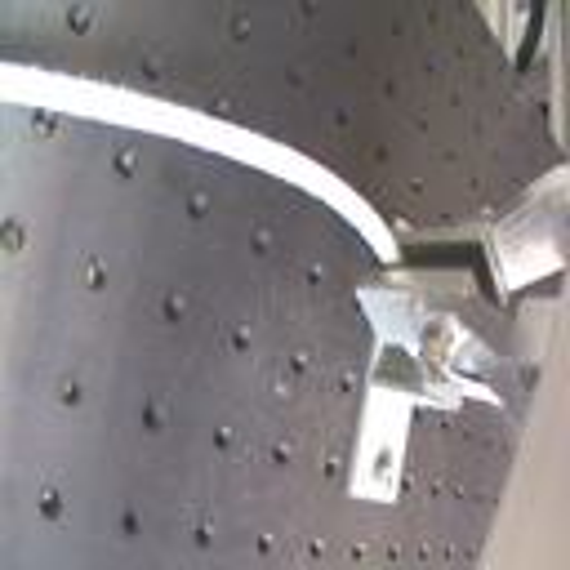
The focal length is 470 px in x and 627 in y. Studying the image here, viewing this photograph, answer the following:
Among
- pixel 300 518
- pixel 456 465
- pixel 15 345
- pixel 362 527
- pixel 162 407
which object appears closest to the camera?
pixel 15 345

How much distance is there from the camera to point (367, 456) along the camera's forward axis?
186 millimetres

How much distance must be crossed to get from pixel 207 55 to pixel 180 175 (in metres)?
0.032

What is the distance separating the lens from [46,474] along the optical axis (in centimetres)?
11.5

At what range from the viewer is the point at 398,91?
204 millimetres

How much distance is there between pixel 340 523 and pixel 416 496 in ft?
0.164

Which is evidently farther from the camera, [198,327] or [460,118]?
[460,118]

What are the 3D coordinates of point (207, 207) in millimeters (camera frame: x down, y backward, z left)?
(-19, -146, 23)

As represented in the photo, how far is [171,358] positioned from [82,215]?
41 millimetres

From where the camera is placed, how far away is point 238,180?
0.501 feet

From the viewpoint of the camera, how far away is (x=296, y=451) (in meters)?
0.166

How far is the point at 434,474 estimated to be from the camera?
219mm

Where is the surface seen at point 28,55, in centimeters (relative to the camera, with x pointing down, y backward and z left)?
(-4.8, -11.2, 6.9)

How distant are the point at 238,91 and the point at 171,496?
0.100 meters

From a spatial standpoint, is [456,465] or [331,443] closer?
[331,443]

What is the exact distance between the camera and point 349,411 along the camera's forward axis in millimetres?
183

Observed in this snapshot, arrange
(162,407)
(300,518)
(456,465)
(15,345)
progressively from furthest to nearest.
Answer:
1. (456,465)
2. (300,518)
3. (162,407)
4. (15,345)

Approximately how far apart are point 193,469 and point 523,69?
626mm

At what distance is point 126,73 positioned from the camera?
0.424ft

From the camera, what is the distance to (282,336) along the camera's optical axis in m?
0.163

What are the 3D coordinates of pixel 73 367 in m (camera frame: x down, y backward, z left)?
(0.016, -0.120, 0.057)

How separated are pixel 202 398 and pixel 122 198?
52 millimetres
